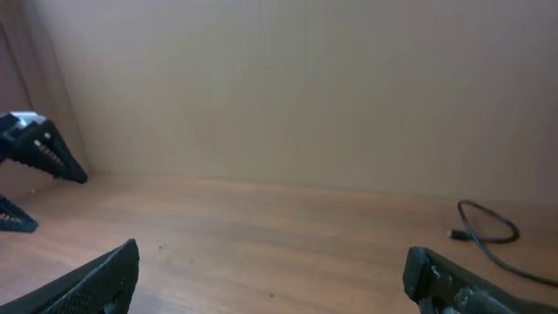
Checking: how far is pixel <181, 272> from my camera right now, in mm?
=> Approx. 437 millimetres
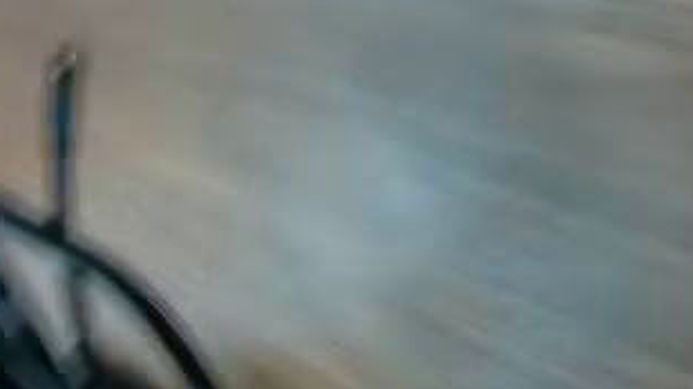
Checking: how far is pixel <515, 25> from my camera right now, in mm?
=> Approx. 239 millimetres
